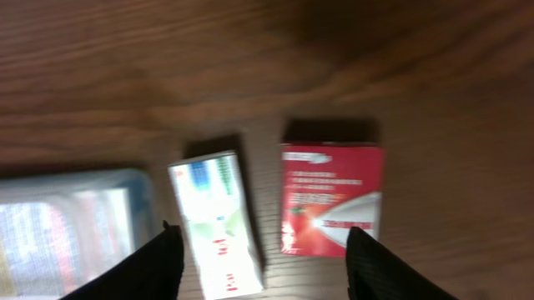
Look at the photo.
Please check if the fingers are aligned to the white box at <215, 221> within 0.04 meters. (yes/no)
No.
Please check if the fingers are aligned to the red box at <331, 197> within 0.05 meters. (yes/no)
No.
What is the depth gap between the gripper fingertips and the white box at <215, 221>, along the approach direction only?
Roughly 0.100 meters.
Would the gripper still be short of the red box at <331, 197> after advancing 0.07 meters in the direction it points? (yes/no)
Yes.
